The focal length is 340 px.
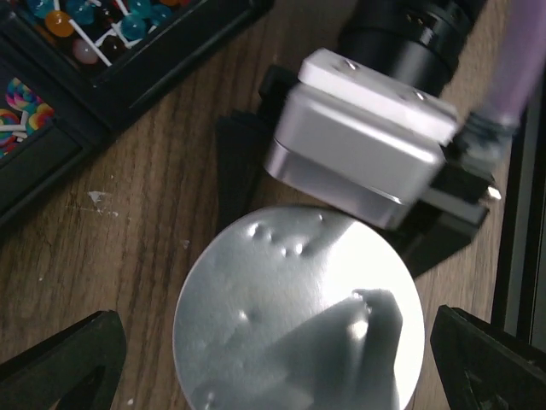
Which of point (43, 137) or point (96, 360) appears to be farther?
point (43, 137)

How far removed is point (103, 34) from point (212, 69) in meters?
0.069

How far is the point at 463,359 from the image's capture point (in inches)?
3.14

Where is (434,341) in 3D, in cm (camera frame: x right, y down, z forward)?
(4.5, 3.8, 9.5)

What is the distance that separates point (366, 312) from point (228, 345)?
0.044 m

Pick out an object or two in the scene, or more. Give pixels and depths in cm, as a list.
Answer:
- lid (281, 273): 10.6 cm

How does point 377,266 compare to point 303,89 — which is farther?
point 377,266

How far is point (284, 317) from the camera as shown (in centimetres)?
10.4

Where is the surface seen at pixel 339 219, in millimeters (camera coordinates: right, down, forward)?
(20, 4, 108)

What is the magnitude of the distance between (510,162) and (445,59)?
0.118 m

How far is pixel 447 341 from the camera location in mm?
87

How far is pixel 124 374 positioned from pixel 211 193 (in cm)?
12.2

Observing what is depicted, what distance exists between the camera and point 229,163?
145 millimetres

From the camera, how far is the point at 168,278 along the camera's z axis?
206 mm

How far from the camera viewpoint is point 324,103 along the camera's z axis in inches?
3.11

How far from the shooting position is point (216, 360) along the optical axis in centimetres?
10.3

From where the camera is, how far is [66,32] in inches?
8.06

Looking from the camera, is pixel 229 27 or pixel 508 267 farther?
pixel 508 267
